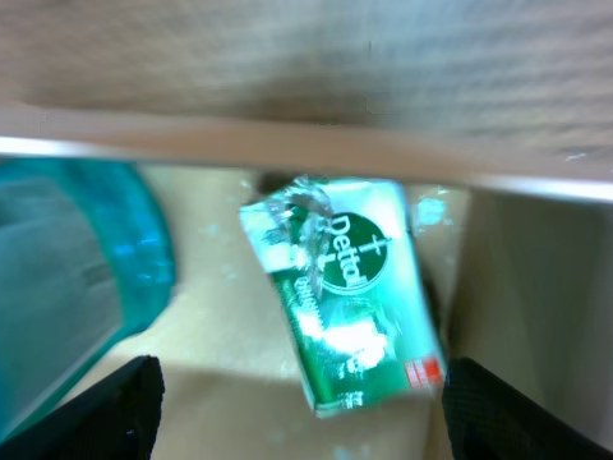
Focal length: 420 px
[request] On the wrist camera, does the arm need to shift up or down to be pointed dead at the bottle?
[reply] up
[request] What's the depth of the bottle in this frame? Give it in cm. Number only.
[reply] 11
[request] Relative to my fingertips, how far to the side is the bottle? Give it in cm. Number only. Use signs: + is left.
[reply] 7
